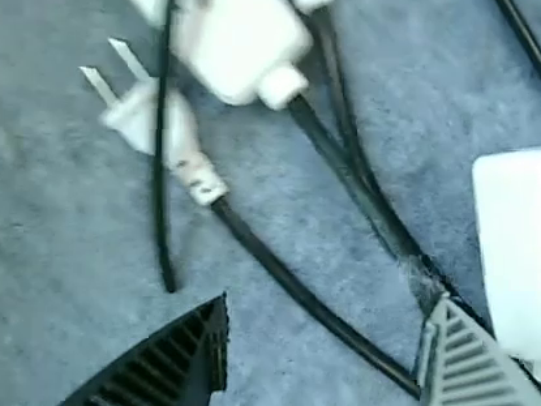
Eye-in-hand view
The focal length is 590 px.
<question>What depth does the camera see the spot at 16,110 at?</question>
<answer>19.5 cm</answer>
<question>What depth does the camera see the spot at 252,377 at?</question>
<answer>19.3 cm</answer>
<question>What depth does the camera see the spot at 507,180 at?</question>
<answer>13.8 cm</answer>
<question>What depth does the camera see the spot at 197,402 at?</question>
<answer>11.0 cm</answer>
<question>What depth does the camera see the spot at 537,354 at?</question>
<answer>14.1 cm</answer>
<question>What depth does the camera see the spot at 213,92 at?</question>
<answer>16.1 cm</answer>
